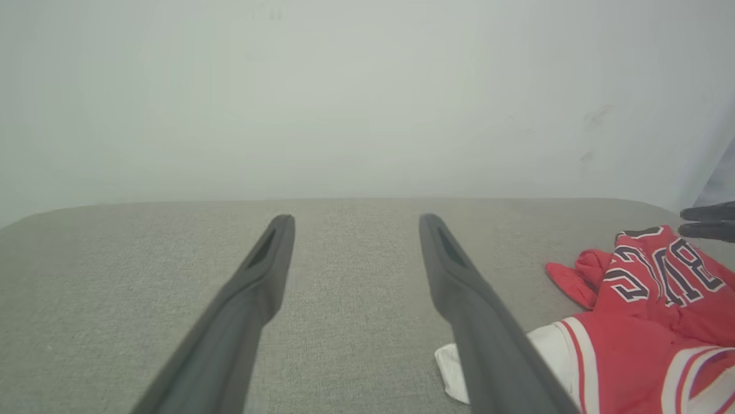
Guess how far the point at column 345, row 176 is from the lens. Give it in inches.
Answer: 26.9 inches
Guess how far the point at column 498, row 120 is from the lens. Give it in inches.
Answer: 27.5 inches
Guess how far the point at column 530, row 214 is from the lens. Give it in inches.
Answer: 19.3 inches
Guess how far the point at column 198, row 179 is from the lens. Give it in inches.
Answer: 24.5 inches
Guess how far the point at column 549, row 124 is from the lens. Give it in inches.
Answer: 28.7 inches
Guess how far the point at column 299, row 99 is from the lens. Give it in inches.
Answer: 23.3 inches
